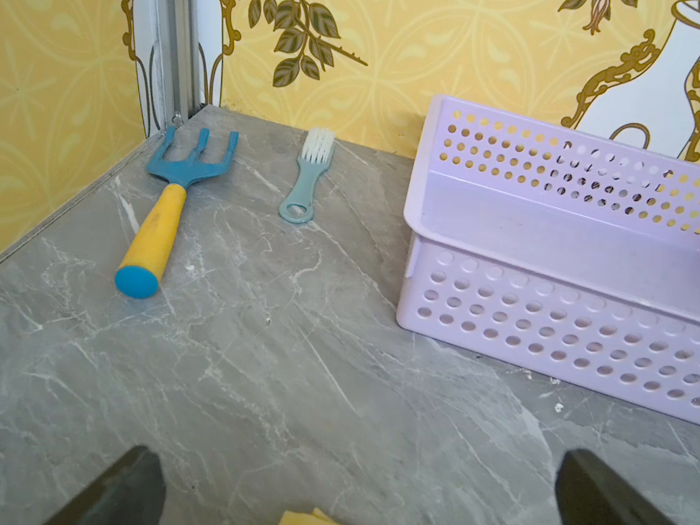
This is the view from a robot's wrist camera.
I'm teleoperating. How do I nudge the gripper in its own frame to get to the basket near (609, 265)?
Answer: right 24.5 cm, then down 11.7 cm, then forward 28.2 cm
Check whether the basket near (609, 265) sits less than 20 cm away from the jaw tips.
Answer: no
